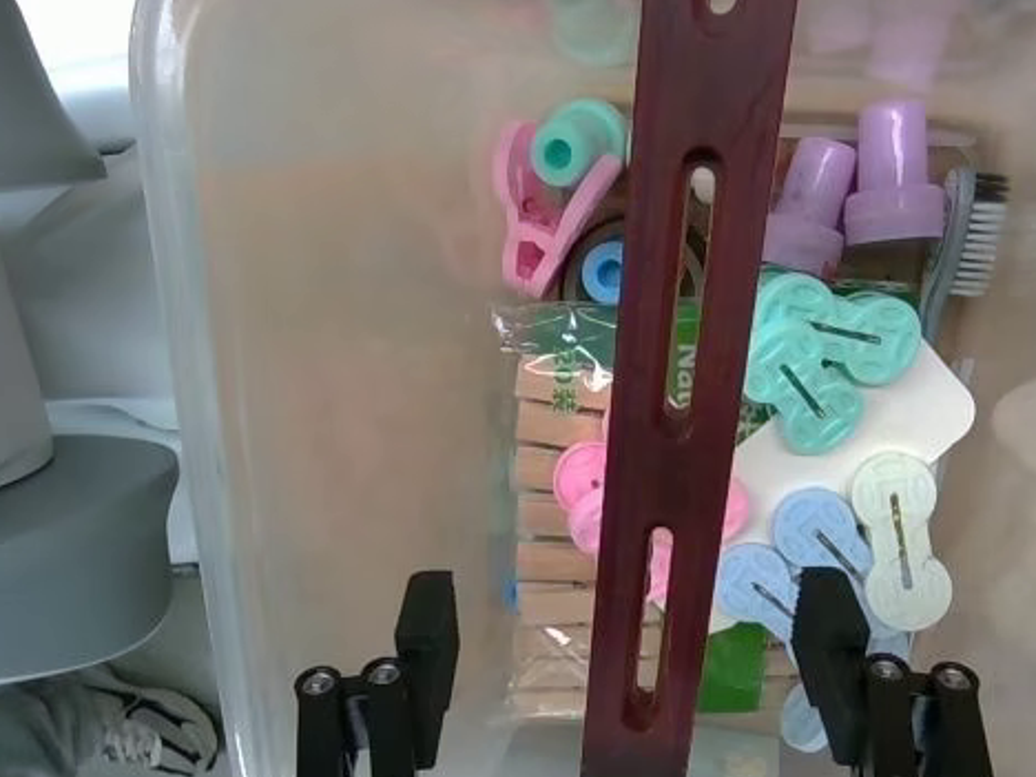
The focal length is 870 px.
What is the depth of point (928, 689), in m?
0.150
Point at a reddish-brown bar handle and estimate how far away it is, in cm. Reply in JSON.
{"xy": [711, 83], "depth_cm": 10.2}
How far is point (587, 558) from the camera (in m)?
0.282
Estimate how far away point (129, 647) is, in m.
0.403
